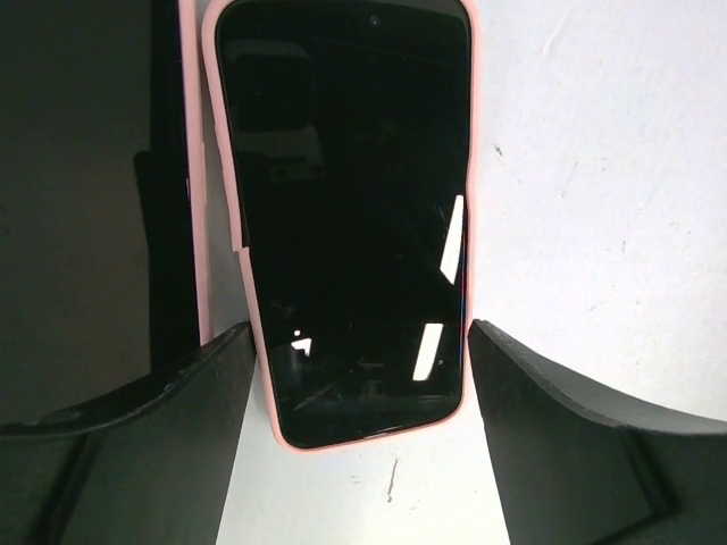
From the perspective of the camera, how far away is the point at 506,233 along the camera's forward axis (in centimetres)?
16.0

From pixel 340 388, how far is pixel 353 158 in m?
0.079

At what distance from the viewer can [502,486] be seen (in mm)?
118

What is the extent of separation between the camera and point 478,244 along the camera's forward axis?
0.522 ft

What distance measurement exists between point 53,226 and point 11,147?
2.1cm

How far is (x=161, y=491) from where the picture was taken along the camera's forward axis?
84 mm

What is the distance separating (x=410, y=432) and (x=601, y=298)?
3.83 inches

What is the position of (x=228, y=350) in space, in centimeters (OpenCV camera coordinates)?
(-3.9, 2.1, 12.4)

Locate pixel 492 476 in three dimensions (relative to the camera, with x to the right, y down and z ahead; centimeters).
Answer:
(5.9, 9.4, 20.7)

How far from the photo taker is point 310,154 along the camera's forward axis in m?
0.124

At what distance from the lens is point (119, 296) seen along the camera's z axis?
12.5cm

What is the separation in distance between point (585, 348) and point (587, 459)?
0.442 ft

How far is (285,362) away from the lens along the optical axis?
0.480ft

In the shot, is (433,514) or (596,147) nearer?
(596,147)

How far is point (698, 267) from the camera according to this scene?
0.631 ft

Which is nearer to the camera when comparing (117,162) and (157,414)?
(157,414)

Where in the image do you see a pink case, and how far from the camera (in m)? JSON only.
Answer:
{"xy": [228, 179], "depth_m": 0.121}

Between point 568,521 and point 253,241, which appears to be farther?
point 253,241
